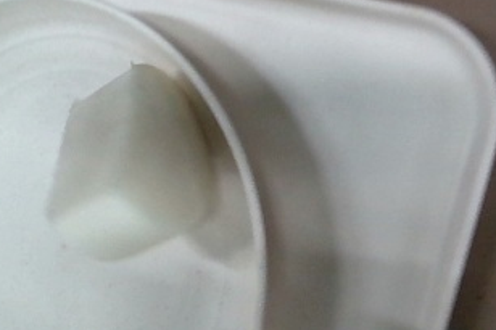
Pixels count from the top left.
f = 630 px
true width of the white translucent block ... 63 millimetres
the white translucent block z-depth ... 212 millimetres
